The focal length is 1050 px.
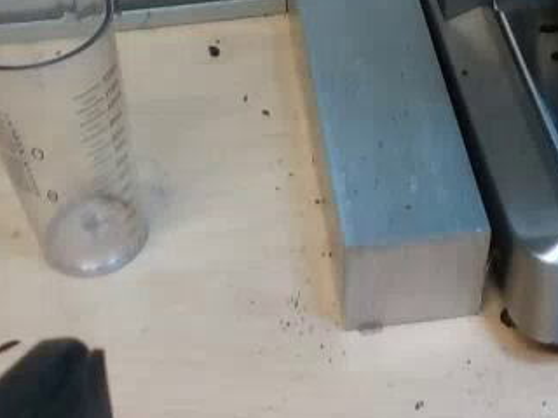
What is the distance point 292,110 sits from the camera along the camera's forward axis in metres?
0.459

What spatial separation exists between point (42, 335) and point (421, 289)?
0.138m

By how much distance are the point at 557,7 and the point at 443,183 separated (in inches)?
3.95

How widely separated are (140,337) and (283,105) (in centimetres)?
12.9

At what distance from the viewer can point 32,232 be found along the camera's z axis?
1.385ft

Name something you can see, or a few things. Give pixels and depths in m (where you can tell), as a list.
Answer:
- thick aluminium block [361,79]: 0.398 m
- empty clear measuring glass [53,119]

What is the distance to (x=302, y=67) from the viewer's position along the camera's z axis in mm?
438

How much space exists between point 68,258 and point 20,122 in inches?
3.18

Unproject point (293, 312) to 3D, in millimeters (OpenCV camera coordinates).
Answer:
(6, 38, 391)

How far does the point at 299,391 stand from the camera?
370 millimetres

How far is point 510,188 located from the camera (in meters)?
0.358

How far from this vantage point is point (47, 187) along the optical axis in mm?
365

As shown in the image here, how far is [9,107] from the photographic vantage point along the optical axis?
1.086ft

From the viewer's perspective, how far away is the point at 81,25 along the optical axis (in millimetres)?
348

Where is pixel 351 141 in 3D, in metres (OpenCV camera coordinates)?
(0.026, -0.024, 0.377)
